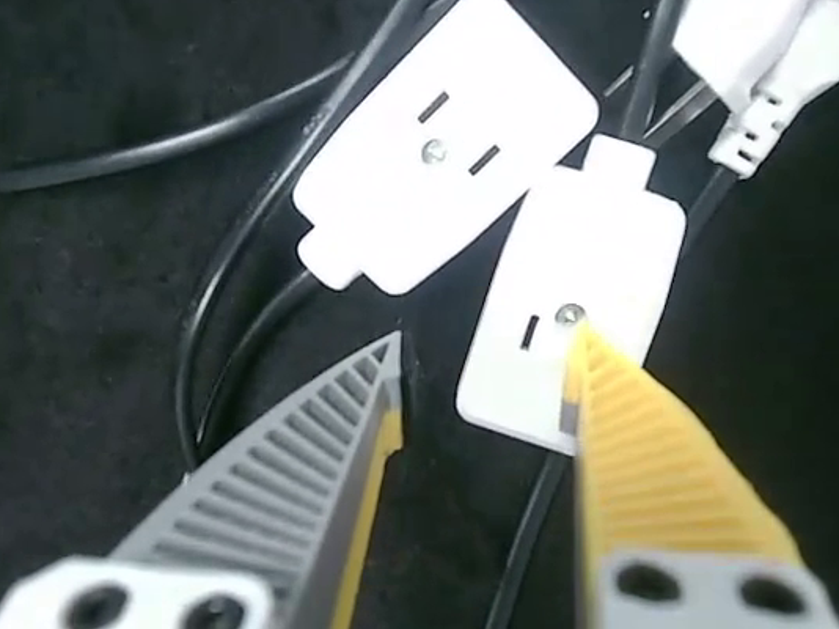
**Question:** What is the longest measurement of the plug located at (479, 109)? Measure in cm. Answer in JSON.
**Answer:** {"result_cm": 5.7}

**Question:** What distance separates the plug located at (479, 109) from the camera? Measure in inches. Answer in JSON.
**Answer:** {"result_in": 4.7}

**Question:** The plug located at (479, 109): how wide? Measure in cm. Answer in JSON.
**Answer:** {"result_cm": 3.0}

